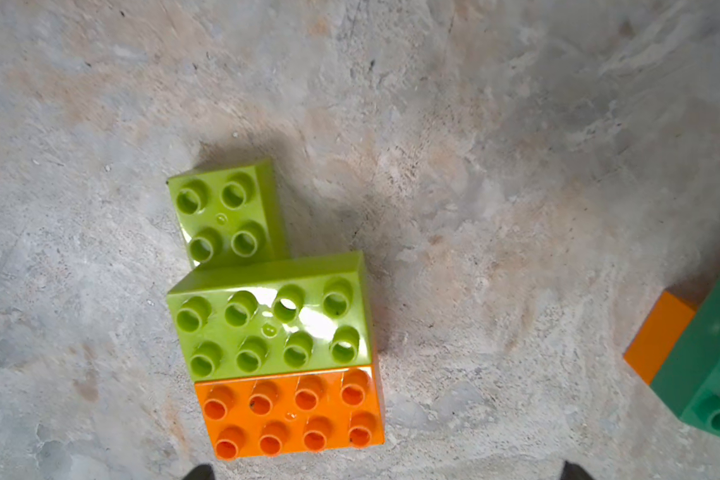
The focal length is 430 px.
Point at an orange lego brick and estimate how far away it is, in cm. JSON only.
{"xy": [312, 412], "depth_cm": 14.6}
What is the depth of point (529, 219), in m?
0.168
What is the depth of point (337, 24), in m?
0.152
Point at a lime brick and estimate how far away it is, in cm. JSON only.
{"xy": [279, 317], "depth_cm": 13.8}
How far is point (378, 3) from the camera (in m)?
0.149
